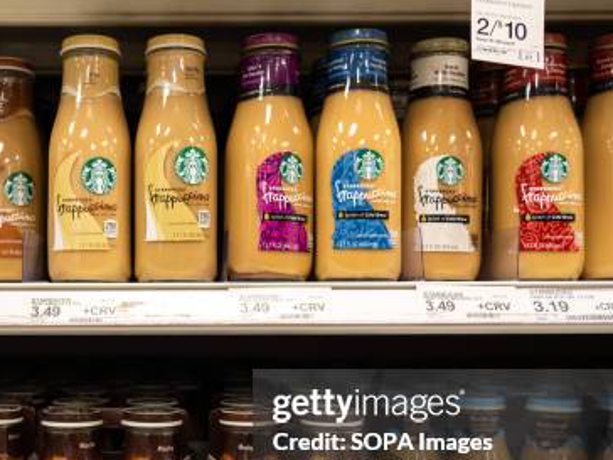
- Work out how far point x=265, y=144 is from the camera's viewpoint. Give it in cm. Format: JSON
- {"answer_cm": 84.1}
- how far between point x=330, y=309 and the starbucks frappuccino bottle at x=357, y=164
Give it in cm. Format: JSON
- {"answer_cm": 11.5}
- Range to the starbucks frappuccino bottle at x=357, y=164, in cm? Format: JSON
- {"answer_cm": 83.1}
- From the camera, how far is point x=378, y=192, in cm? Format: JSON
- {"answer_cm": 82.8}
- How much distance separates the camera from point x=330, y=309, in cm? Format: JSON
- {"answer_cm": 80.8}
- If I'm looking through this camera, how far away is point x=85, y=103, in cm? Format: JSON
- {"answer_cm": 86.1}
